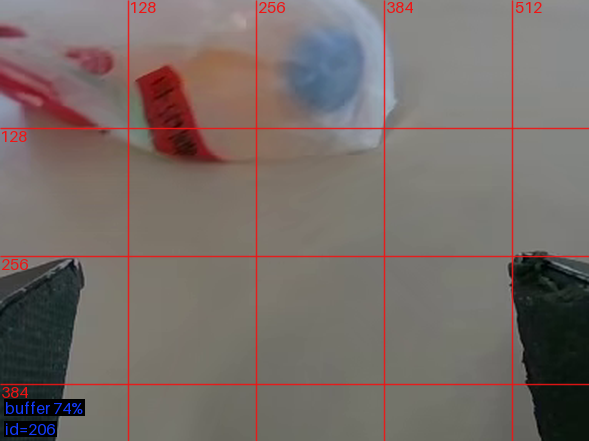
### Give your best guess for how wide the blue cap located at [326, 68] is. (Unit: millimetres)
29 mm

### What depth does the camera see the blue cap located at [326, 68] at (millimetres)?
207 mm

